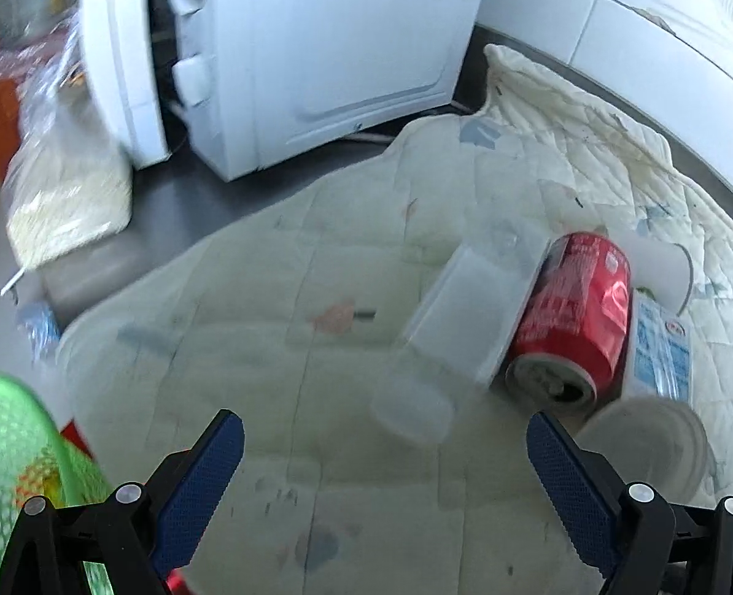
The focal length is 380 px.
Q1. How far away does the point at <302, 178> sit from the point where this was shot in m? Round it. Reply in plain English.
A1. About 0.31 metres.

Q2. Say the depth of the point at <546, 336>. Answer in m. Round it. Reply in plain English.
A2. That's 0.18 metres.

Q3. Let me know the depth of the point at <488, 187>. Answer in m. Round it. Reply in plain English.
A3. It's roughly 0.32 metres from the lens.

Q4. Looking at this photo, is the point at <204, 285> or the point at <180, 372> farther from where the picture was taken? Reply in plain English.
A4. My answer is the point at <204, 285>.

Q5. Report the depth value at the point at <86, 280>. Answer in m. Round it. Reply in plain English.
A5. The camera is 0.23 metres from the point at <86, 280>.

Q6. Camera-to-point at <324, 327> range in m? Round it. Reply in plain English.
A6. 0.22 metres or so.

